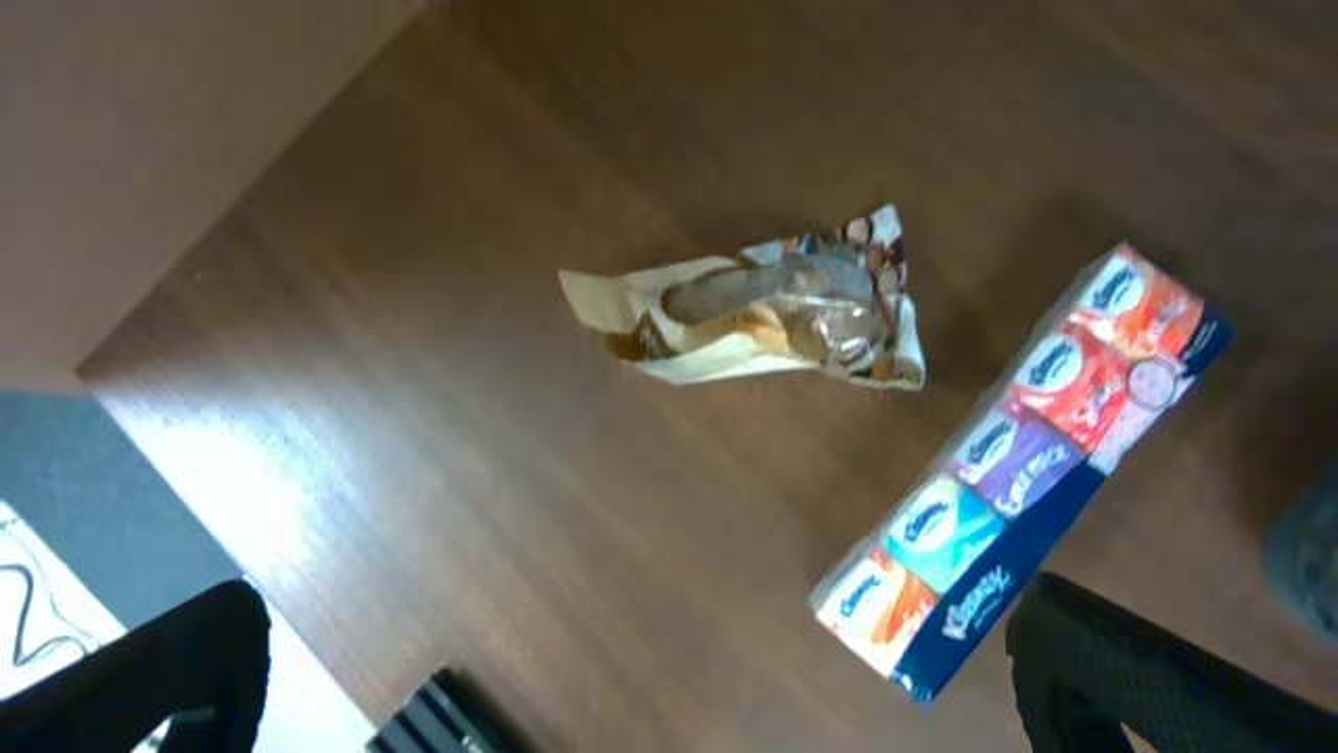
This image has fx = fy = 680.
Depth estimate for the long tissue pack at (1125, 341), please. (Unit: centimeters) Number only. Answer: 36.1
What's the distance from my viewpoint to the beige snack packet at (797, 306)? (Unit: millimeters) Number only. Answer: 394
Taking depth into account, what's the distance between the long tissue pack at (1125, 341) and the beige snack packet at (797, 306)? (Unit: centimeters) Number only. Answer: 17.5
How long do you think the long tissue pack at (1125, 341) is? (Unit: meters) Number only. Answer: 0.264
